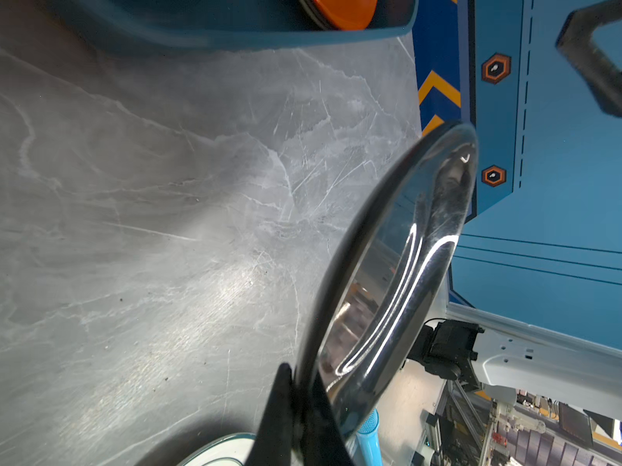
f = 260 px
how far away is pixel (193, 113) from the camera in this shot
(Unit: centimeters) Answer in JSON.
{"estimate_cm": 19.9}
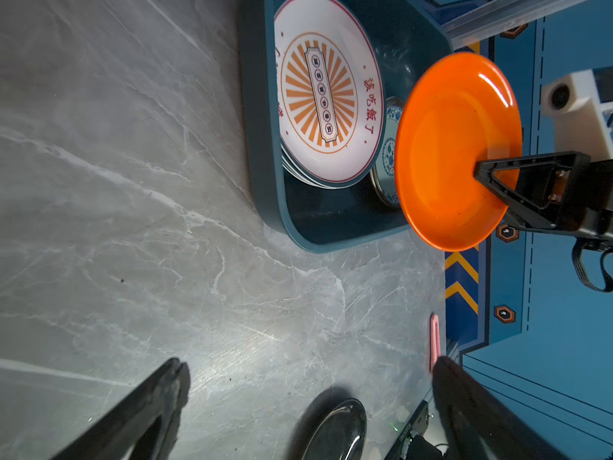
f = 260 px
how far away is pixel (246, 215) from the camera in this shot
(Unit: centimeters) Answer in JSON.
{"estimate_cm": 25.8}
